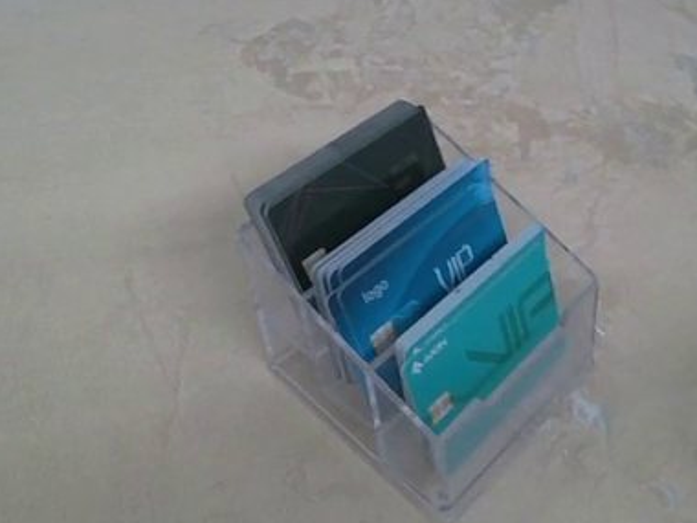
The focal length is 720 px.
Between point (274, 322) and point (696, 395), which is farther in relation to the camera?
point (696, 395)

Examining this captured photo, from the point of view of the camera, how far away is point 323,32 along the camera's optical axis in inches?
17.43

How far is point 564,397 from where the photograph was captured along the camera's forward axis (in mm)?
295

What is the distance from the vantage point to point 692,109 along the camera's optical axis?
43.4 cm

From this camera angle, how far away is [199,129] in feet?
1.240

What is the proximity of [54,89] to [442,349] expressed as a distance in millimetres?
261

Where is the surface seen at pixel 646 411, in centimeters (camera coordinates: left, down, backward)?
(-12.7, 6.4, -29.8)

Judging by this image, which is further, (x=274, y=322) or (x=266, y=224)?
(x=274, y=322)

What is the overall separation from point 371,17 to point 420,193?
0.228 metres

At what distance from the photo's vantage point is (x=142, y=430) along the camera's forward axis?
0.889ft

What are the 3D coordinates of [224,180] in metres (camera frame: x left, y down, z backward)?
(0.061, -0.039, -0.357)

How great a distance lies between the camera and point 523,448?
281 mm

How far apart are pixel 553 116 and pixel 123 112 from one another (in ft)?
0.778

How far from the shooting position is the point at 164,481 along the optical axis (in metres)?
0.259

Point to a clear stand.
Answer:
(507, 424)

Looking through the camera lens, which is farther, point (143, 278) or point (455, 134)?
point (455, 134)

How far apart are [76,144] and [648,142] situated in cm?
31.1

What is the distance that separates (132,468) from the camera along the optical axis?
0.261 m
